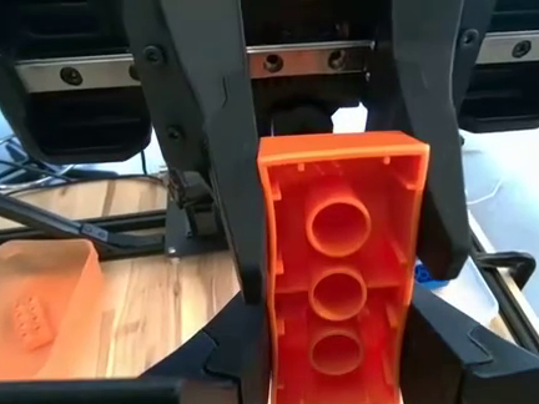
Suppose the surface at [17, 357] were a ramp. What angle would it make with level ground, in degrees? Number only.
2
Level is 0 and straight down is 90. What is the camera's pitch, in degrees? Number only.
45
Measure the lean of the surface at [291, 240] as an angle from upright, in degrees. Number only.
29
